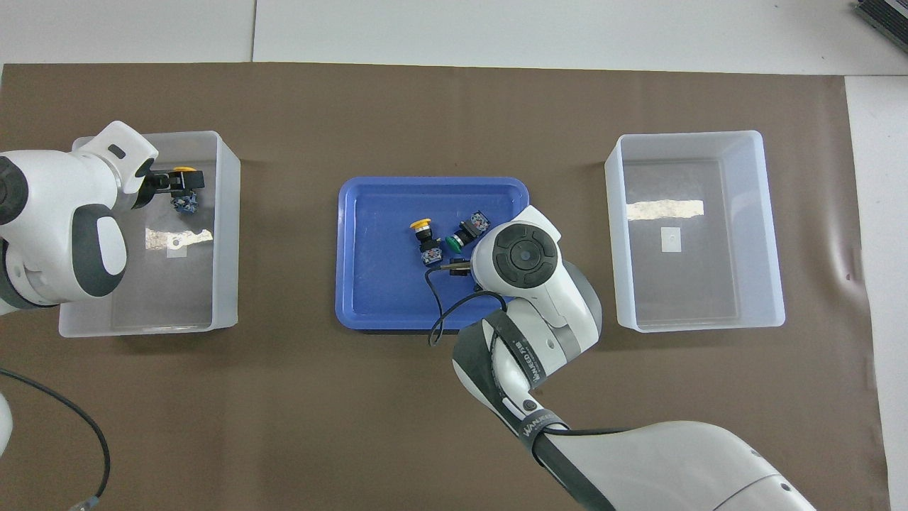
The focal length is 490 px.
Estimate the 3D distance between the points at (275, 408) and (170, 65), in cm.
67.7
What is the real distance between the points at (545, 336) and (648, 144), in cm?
51.9
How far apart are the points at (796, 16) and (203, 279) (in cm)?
123.4
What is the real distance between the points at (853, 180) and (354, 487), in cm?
105.1
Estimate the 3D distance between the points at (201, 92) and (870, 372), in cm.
132.1
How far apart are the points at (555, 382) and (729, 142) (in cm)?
53.2
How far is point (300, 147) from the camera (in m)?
0.90
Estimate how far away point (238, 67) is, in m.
0.93
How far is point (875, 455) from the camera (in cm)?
84.3
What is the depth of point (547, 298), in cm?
52.5
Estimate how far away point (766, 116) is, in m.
0.93
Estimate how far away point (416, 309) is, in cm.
86.2
